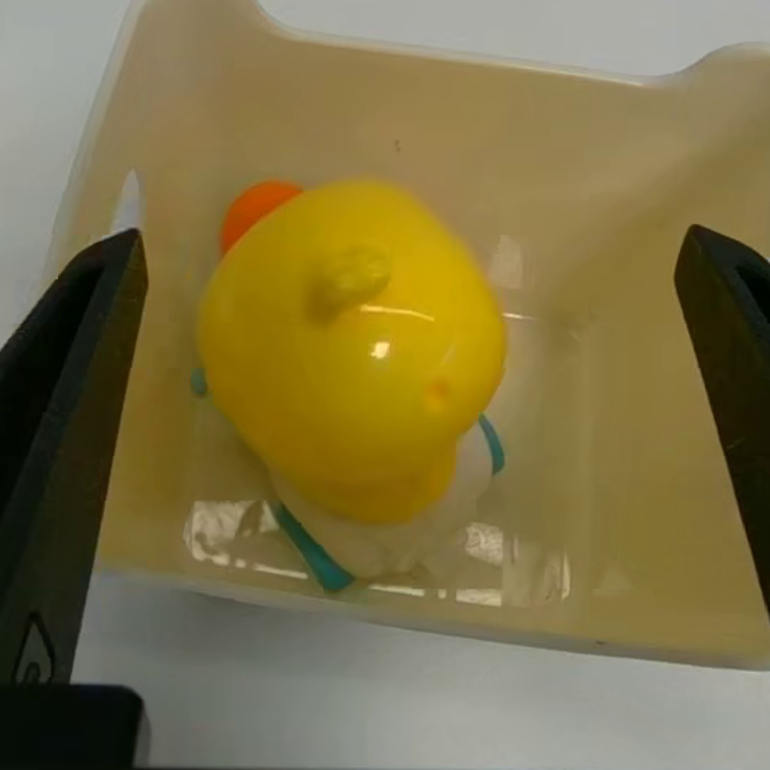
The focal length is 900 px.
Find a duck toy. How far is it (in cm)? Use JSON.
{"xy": [351, 315], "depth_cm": 13.8}
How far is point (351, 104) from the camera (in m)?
0.187
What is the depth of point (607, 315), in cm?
23.9
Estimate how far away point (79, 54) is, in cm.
30.5
